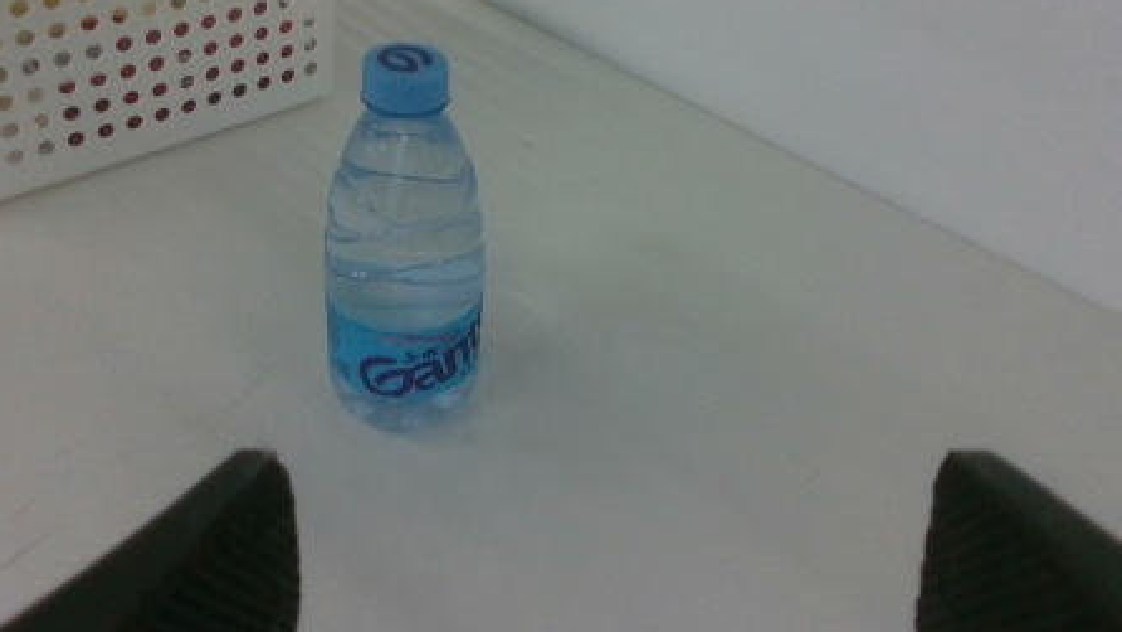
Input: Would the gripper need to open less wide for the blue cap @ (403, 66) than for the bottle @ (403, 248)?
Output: yes
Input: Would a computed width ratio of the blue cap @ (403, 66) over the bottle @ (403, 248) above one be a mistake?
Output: yes
